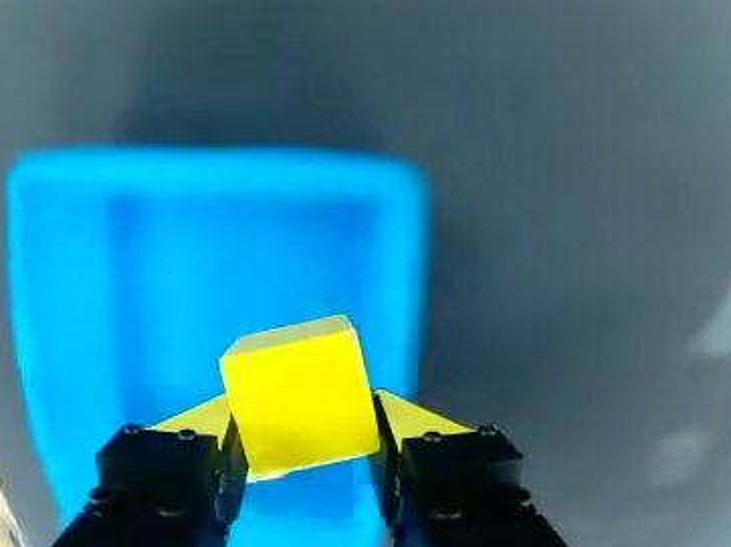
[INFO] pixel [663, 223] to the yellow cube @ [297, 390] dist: 21.5 centimeters
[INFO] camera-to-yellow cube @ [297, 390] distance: 10.2 centimeters
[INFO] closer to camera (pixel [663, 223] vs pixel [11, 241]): Pixel [11, 241]
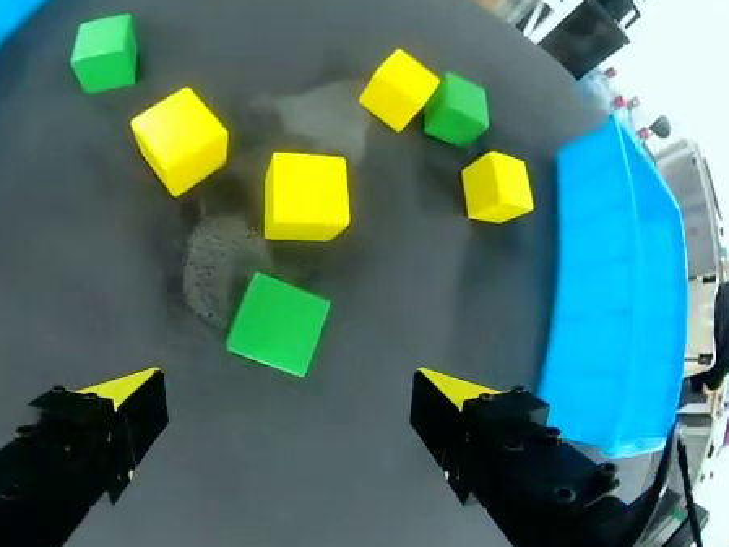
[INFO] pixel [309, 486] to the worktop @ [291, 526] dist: 2.5 centimeters
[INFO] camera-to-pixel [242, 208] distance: 14.3 centimeters
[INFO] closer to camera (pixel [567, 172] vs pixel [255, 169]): Pixel [255, 169]
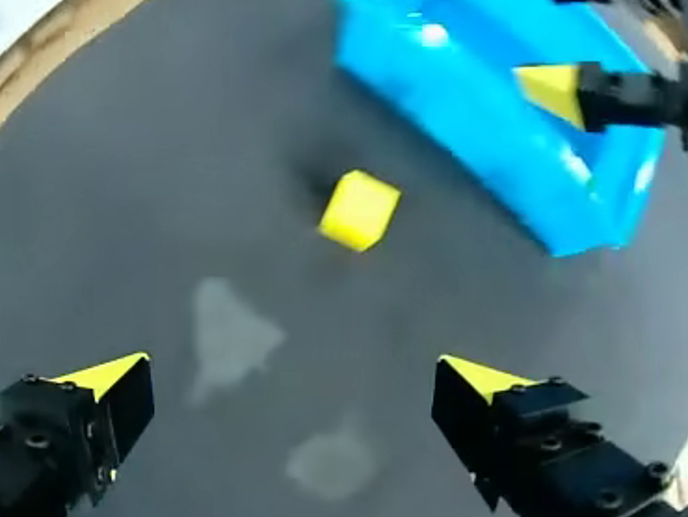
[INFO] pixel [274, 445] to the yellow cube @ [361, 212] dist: 14.7 centimeters
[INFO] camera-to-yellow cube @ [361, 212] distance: 21.5 centimeters
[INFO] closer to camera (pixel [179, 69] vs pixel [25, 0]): Pixel [179, 69]
